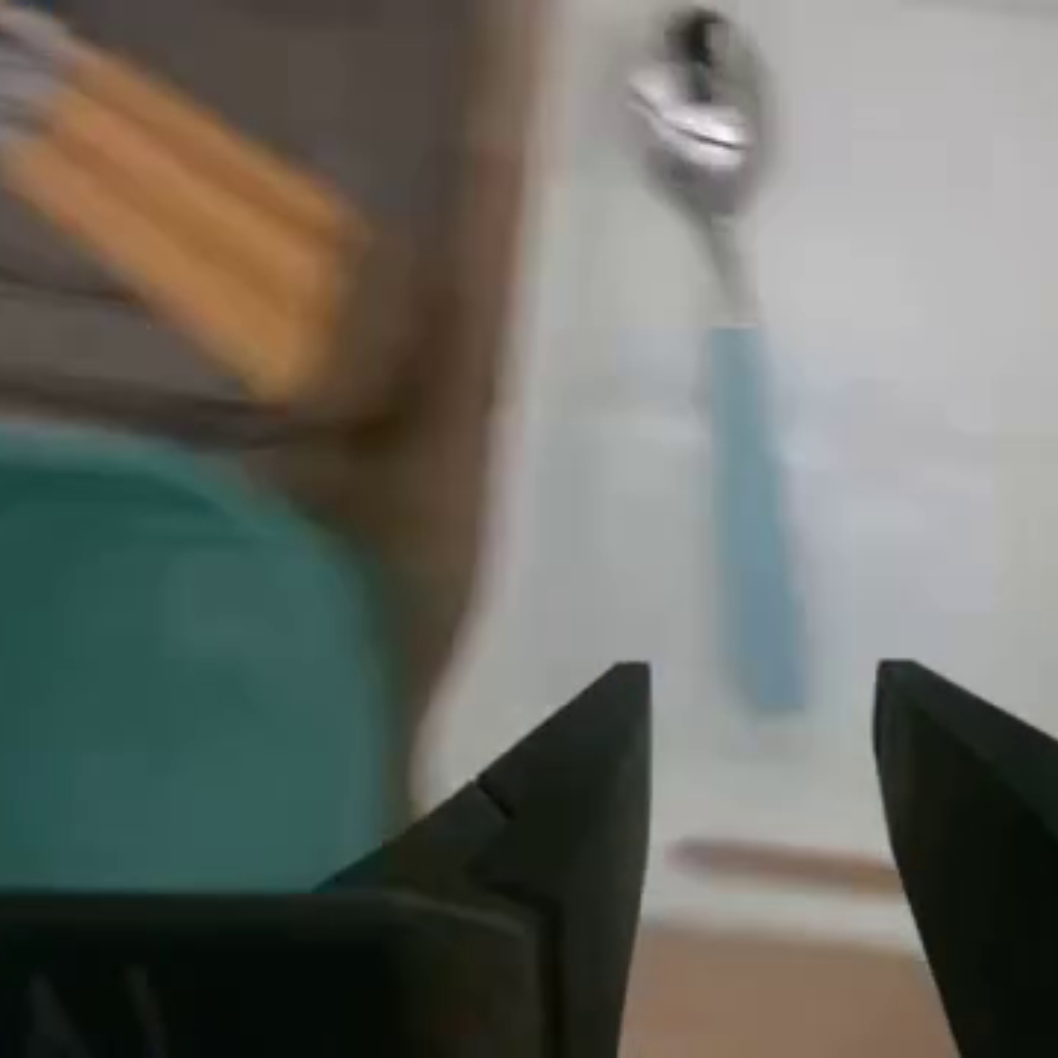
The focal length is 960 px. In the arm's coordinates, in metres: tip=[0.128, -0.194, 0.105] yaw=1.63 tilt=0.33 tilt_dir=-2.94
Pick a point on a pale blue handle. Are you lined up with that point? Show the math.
Pale blue handle: pixel (765, 633)
Where the gripper would land: (738, 601)
Offset right in the image ~ 0.007 m
Offset up in the image ~ -0.007 m
Image right, in the arm's axes = (cos(yaw), sin(yaw)) = (cos(1.63), sin(1.63)) = (-0.059, 0.998)
Image up, in the arm's axes = (-sin(yaw), cos(yaw)) = (-0.998, -0.059)
Move = offset right * image right + offset up * image up = 0.007 * (-0.059, 0.998) + (-0.007) * (-0.998, -0.059) = (0.007, 0.007) m
Target = tip + move = (0.128, -0.194) + (0.007, 0.007) = (0.135, -0.187) m
Length of the move = sqrt(0.007**2 + 0.007**2) = 0.010 m
Lined up (within 0.02 m)? 0.010 < 0.02, so yes
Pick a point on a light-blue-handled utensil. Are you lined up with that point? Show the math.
Light-blue-handled utensil: pixel (700, 101)
Where the gripper would land: (738, 601)
Offset right in the image ~ -0.009 m
Offset up in the image ~ 0.112 m
Image right, in the arm's axes = (cos(yaw), sin(yaw)) = (cos(1.63), sin(1.63)) = (-0.059, 0.998)
Image up, in the arm's axes = (-sin(yaw), cos(yaw)) = (-0.998, -0.059)
Move = offset right * image right + offset up * image up = -0.009 * (-0.059, 0.998) + 0.112 * (-0.998, -0.059) = (-0.111, -0.016) m
Target = tip + move = (0.128, -0.194) + (-0.111, -0.016) = (0.017, -0.210) m
Length of the move = sqrt((-0.111)**2 + (-0.016)**2) = 0.112 m
Lined up (within 0.02 m)? 0.112 >= 0.02, so no
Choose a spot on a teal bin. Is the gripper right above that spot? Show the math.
Teal bin: pixel (60, 689)
Where the gripper would land: (738, 601)
Offset right in the image ~ -0.167 m
Offset up in the image ~ -0.023 m
Image right, in the arm's axes = (cos(yaw), sin(yaw)) = (cos(1.63), sin(1.63)) = (-0.059, 0.998)
Image up, in the arm's axes = (-sin(yaw), cos(yaw)) = (-0.998, -0.059)
Move = offset right * image right + offset up * image up = -0.167 * (-0.059, 0.998) + (-0.023) * (-0.998, -0.059) = (0.033, -0.165) m
Target = tip + move = (0.128, -0.194) + (0.033, -0.165) = (0.161, -0.359) m
Length of the move = sqrt(0.033**2 + (-0.165)**2) = 0.168 m
Lined up (within 0.02 m)? 0.168 >= 0.02, so no
